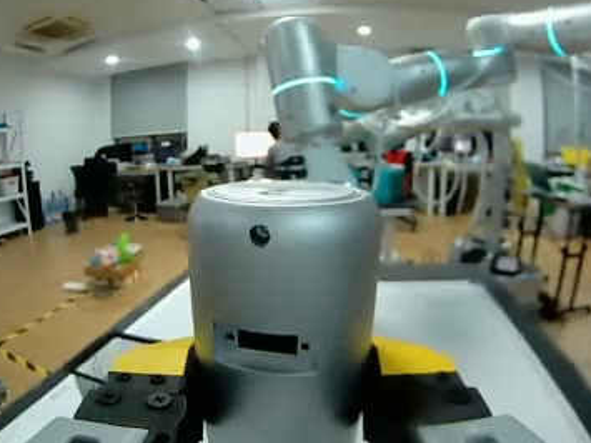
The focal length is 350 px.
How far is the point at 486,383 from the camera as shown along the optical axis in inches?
13.57

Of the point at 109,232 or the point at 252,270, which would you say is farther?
the point at 109,232

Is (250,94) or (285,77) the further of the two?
(250,94)

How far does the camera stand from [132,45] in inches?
157.71

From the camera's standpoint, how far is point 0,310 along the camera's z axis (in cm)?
183.9

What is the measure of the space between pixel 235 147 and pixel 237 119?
1.498 feet

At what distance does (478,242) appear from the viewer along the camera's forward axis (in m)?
2.17

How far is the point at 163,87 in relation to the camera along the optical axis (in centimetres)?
498.0

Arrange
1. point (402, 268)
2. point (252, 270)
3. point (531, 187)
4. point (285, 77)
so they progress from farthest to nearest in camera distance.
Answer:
point (531, 187) → point (402, 268) → point (285, 77) → point (252, 270)

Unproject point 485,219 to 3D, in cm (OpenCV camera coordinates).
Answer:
(123.7, 0.6, 207.1)

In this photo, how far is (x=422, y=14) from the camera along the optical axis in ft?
11.11

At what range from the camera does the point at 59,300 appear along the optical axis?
7.070 ft

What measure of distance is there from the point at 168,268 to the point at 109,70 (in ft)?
13.12

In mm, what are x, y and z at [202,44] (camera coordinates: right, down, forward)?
(-1307, -2457, 4359)

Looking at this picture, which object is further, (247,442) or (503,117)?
(503,117)

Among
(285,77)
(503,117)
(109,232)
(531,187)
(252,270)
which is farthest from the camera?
(109,232)

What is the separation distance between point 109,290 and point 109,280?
0.374 ft

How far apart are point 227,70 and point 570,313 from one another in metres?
5.10

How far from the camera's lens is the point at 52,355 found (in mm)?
1504

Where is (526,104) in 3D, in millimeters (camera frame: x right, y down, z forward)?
(3082, -1475, 3752)

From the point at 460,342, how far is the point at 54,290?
2.87 meters

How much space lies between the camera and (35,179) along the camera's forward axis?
414.3 cm

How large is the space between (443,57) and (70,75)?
5842 millimetres
